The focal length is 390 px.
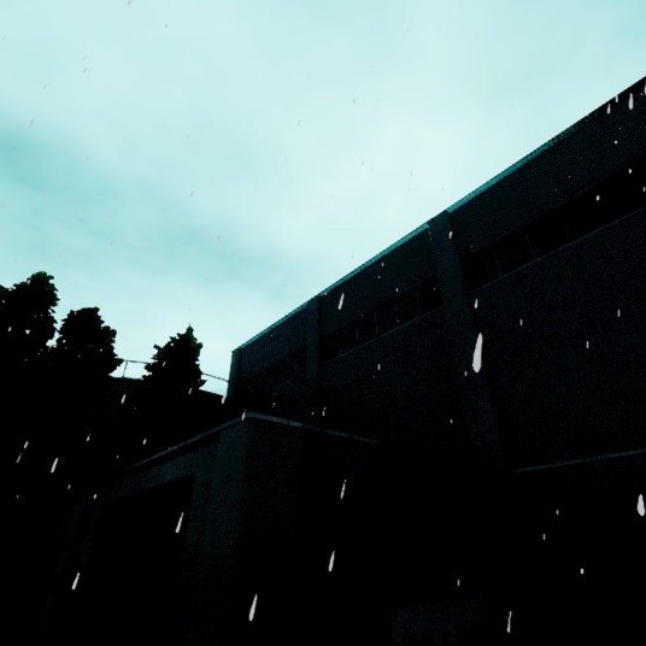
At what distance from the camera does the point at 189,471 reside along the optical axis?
712 centimetres

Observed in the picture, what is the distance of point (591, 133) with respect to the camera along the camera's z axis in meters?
11.7

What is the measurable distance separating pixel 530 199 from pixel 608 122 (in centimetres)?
304

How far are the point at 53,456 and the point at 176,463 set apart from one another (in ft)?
25.9

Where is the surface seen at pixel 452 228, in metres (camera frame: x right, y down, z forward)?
(5.13, -3.75, 14.87)

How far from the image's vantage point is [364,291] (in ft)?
59.0

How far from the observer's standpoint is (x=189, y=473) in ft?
23.3

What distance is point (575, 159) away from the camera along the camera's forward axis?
11879 millimetres

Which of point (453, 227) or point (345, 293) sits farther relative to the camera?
point (345, 293)

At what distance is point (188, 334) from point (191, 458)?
35.7ft

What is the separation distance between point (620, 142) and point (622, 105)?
55.5 inches

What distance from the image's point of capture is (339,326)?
731 inches

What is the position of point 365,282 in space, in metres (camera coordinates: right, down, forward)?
(2.05, -1.92, 18.13)

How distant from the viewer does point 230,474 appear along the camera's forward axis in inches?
221

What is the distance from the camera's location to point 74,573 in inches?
397

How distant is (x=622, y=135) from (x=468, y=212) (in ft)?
16.9

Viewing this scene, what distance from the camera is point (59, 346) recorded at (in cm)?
1562

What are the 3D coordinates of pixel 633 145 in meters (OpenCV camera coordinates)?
(9.07, -5.20, 10.62)

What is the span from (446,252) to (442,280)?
118 centimetres
